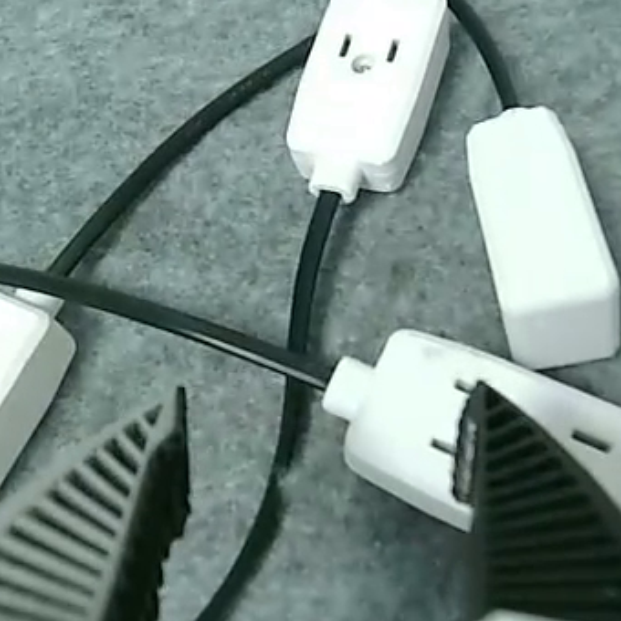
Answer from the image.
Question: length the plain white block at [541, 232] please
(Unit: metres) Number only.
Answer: 0.054

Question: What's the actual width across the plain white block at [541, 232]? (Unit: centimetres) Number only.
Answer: 2.1

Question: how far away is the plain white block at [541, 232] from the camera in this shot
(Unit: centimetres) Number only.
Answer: 15.7

